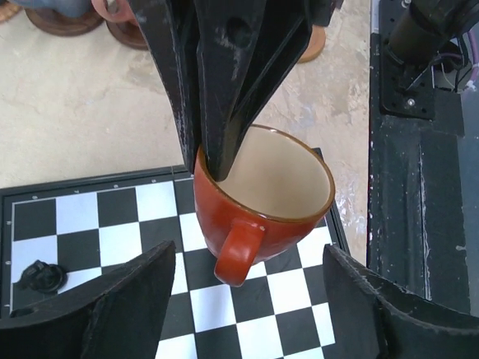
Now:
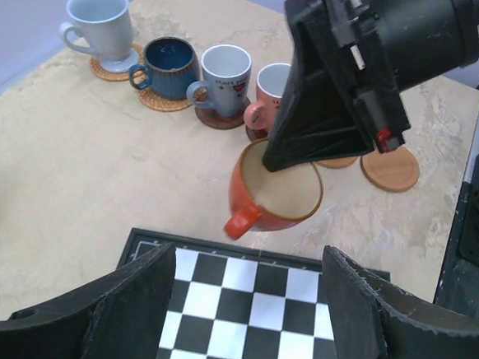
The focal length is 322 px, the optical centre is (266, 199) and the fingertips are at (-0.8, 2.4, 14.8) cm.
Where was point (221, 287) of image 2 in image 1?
[139, 222]
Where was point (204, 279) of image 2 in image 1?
[115, 220]
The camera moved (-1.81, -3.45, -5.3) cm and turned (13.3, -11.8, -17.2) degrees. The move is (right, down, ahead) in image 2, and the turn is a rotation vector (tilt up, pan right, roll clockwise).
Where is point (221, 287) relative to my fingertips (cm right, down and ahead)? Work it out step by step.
Match in image 1: (139, 222)
Lens distortion: small
Corrected for the turn = (139, 222) rotated by (-13.3, 11.8, 17.2) degrees = (195, 267)
Disparity in x = 195 − 221 = -26 px
Pixels from centre = 195 − 266 = -71 px
Depth = (focal length × move right − pixels from centre × move ahead) / disparity = (322 × (-1.81) − (-71) × (-5.3)) / (-26) = (-582.82 − 376.3) / (-26) = -959.12 / (-26) = 36.9 cm
Right of the camera = (x − centre x) × depth / focal length = (221 − 266) × 36.9 / 322 = -5.2 cm
Down from the camera = (y − centre y) × depth / focal length = (287 − 199) × 36.9 / 322 = 10.1 cm
From the fingertips = (right, down, depth) − fingertips = (-5.2, 10.1, 36.9) − (-0.8, 2.4, 14.8) = (-4.4, 7.7, 22.1) cm
Between the fingers? no
